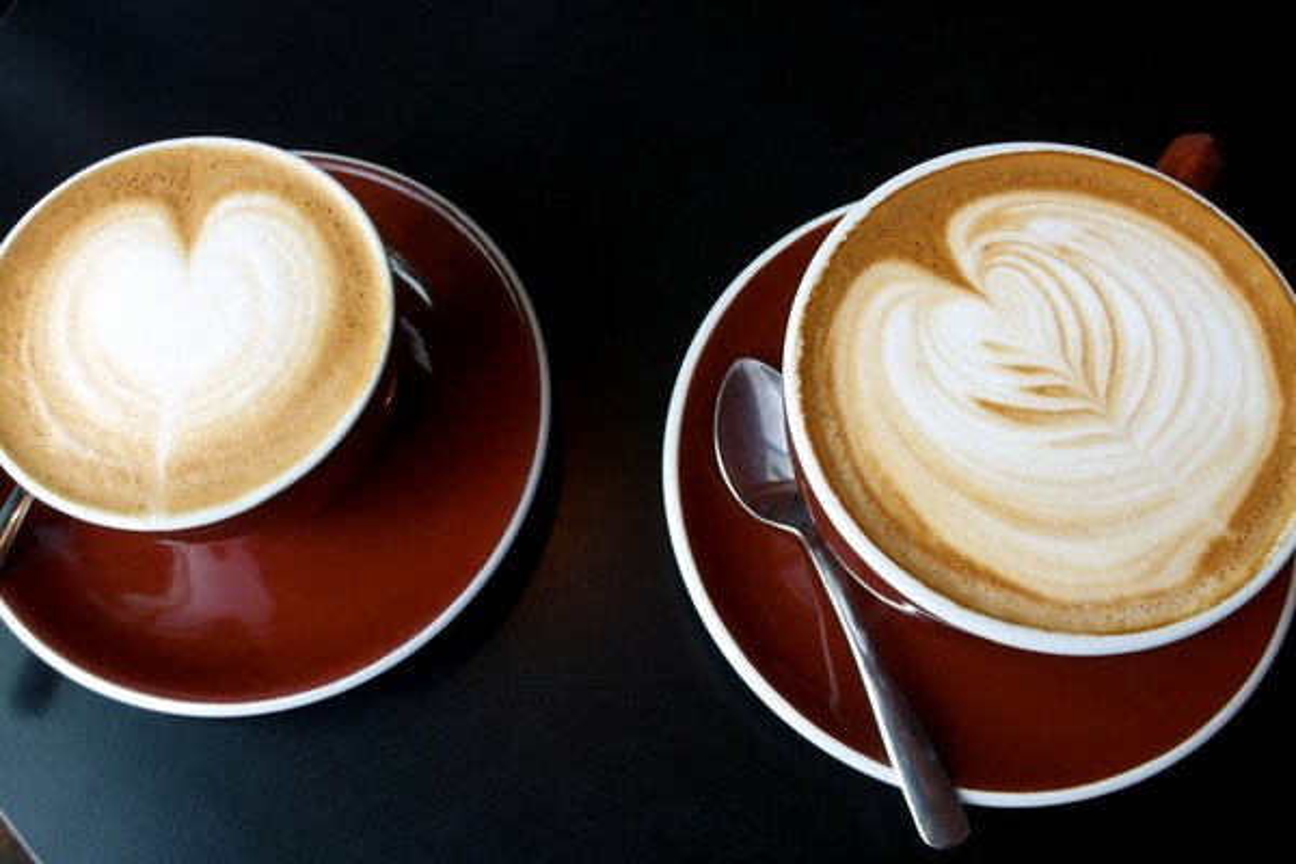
Depth comparison of point x=608, y=495 and point x=1281, y=504: the farther is point x=608, y=495.
Taking depth into account, the spoon handle located at x=895, y=716 and point x=1011, y=325 are 9.8 centimetres apart.
The saucer located at x=932, y=662 appears at a camera distance of 36.2 centimetres.
The estimated depth of the spoon located at x=789, y=510 from the camera is 37.1 centimetres.
